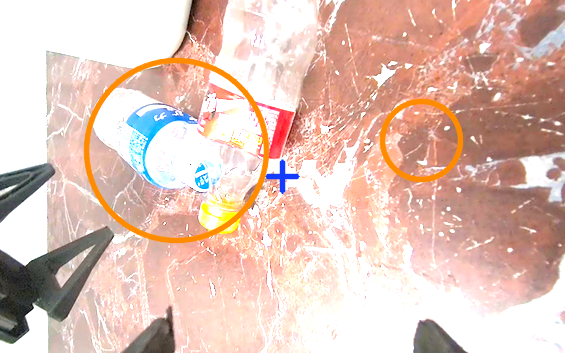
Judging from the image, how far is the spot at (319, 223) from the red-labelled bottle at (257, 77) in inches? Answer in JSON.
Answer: {"estimate_in": 4.0}
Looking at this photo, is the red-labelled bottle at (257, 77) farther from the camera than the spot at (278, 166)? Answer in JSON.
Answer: {"estimate": false}
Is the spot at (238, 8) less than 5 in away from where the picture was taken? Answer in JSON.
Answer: {"estimate": false}
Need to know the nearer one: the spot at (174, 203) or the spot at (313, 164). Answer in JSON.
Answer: {"estimate": "spot at (313, 164)"}
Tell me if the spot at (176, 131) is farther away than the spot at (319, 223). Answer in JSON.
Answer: {"estimate": true}
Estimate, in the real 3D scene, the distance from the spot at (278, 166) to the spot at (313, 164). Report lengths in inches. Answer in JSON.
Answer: {"estimate_in": 1.3}
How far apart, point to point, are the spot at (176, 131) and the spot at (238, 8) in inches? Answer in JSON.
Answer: {"estimate_in": 4.2}
